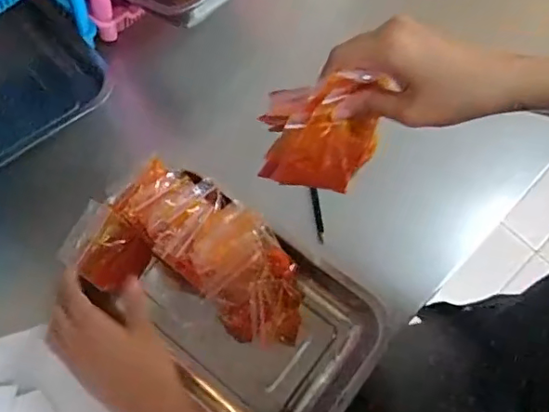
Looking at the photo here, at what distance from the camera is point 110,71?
30.20 inches

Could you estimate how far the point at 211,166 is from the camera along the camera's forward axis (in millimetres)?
902

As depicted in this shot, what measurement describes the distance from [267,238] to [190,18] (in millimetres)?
256

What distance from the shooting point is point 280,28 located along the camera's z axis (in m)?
0.866

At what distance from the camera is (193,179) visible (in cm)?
59.5

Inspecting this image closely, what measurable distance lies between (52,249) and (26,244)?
0.137 feet

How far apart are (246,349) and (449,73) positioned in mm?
342

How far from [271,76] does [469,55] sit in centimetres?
53.4

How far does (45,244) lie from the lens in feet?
2.627

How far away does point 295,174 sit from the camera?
448 millimetres

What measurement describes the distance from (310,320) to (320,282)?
0.140ft

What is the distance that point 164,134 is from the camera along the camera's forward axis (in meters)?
0.850

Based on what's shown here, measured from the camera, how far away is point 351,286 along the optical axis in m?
0.579

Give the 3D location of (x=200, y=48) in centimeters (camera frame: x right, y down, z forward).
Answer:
(-11.8, -23.3, 80.8)

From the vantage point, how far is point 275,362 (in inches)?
22.44

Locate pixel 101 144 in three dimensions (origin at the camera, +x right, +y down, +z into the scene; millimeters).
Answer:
(-272, -94, 810)

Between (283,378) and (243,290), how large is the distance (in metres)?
0.103

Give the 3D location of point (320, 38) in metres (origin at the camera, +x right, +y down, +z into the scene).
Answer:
(0.067, -0.274, 0.921)
